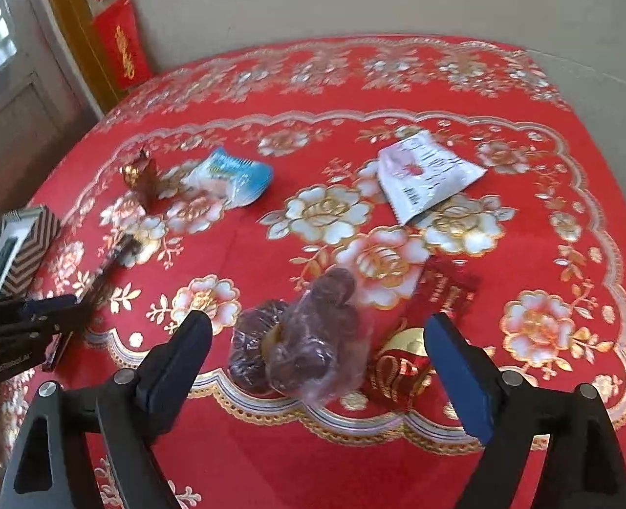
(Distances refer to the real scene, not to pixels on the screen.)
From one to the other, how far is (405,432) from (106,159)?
0.469 m

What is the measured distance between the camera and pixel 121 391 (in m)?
0.063

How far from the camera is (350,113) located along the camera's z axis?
0.276m

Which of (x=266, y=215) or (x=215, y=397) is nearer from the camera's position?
(x=215, y=397)

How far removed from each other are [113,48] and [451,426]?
96.4 centimetres

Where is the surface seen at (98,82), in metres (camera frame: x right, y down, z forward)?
(-0.600, -0.464, 0.574)

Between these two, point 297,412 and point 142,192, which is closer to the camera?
point 297,412

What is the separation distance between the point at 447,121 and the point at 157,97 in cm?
49.7

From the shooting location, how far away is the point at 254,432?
13.3 cm

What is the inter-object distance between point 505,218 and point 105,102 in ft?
3.081

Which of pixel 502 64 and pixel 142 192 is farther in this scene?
pixel 502 64

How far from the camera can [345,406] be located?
13.4 centimetres

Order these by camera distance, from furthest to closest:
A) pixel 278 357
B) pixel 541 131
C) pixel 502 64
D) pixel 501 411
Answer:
1. pixel 502 64
2. pixel 541 131
3. pixel 278 357
4. pixel 501 411

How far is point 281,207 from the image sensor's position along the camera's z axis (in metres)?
0.217

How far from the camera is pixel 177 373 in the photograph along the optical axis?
8.1cm

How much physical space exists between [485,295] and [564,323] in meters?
0.056

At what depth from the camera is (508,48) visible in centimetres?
34.4

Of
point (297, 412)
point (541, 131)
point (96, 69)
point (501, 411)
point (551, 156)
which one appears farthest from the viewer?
point (96, 69)

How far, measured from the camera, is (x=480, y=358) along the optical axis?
0.261 feet

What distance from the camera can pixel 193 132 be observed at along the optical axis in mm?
321

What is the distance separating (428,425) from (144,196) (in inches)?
11.02

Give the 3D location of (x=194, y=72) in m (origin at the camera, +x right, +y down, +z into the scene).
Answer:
(-0.238, -0.357, 0.485)

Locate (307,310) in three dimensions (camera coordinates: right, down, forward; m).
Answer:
(-0.002, 0.021, 0.112)
